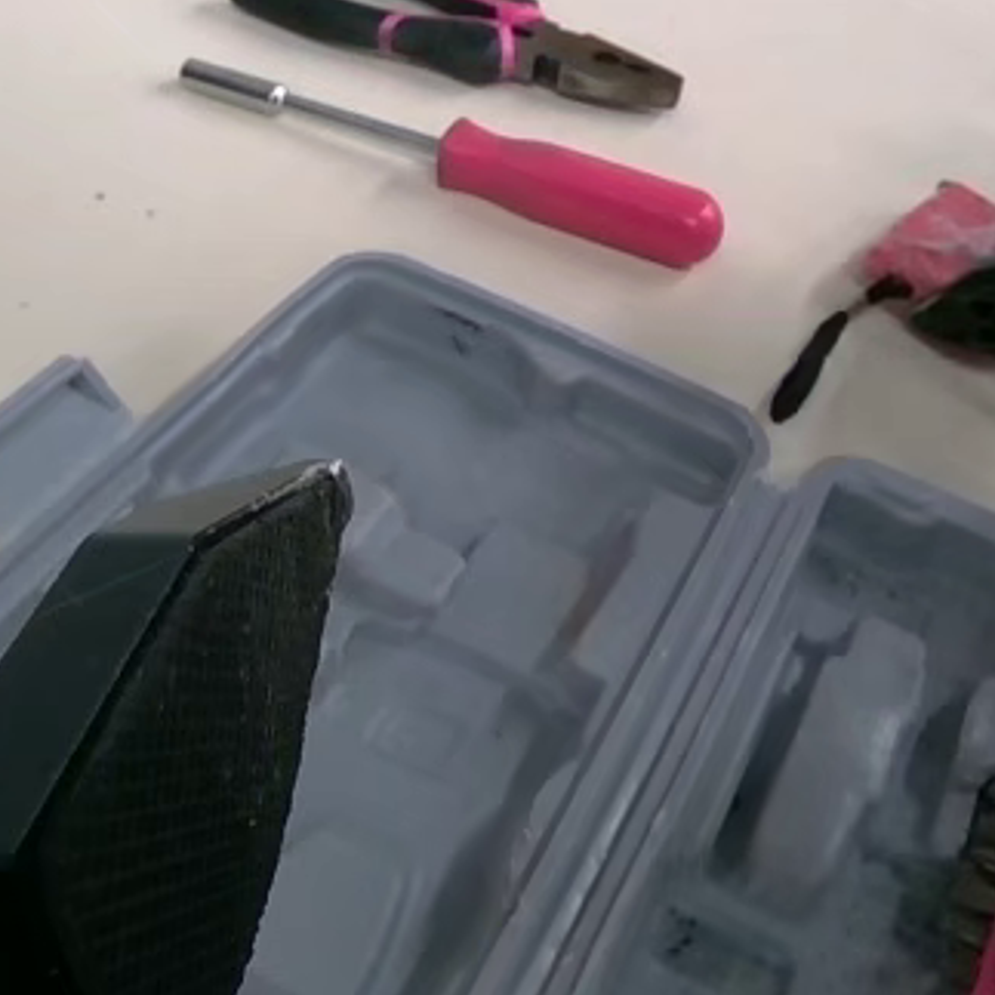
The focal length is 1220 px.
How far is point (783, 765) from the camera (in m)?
0.238
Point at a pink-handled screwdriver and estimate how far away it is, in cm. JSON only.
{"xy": [666, 223], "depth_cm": 35.7}
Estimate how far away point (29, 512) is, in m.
0.234
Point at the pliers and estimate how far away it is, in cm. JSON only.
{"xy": [497, 38], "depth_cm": 40.8}
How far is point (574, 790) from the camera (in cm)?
22.2
